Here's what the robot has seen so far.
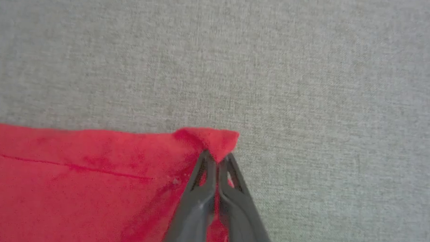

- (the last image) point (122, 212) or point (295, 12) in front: point (122, 212)
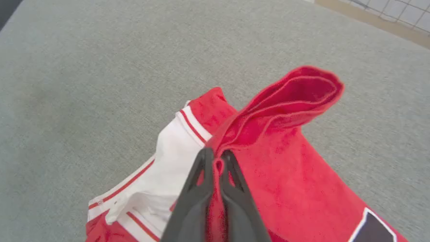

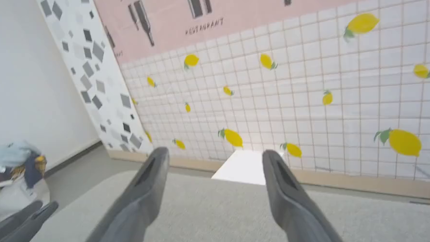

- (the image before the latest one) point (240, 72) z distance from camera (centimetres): 28.8
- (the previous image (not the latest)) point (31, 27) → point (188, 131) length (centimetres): 34.8
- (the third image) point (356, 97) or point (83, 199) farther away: point (356, 97)
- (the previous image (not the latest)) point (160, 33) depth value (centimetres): 33.2
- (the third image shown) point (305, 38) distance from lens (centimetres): 74.7
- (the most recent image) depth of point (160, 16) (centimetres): 99.1
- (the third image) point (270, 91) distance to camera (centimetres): 87.5
